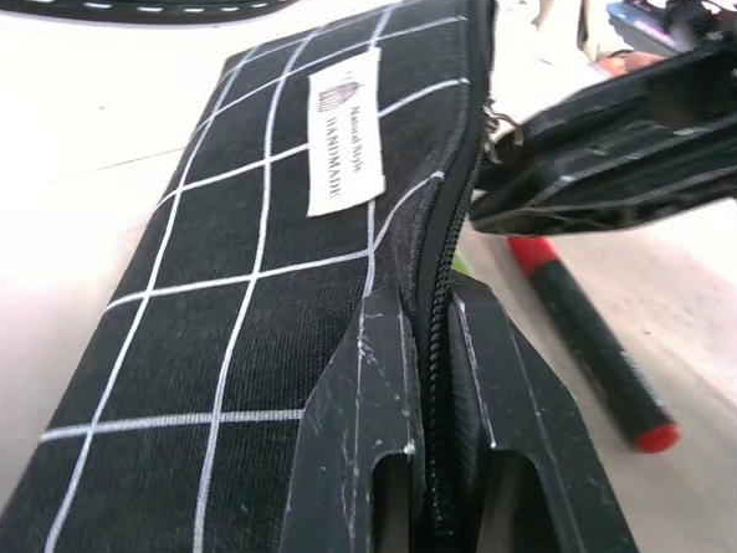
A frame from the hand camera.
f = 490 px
The estimated depth of the spot at x=317, y=265 from the camera is 12.0 centimetres.
The grid pouch at x=262, y=256 has a depth from the camera of 13.4 centimetres.
As the crow flies, the grid pouch at x=262, y=256 to the spot at x=354, y=138 is 4.2 centimetres.
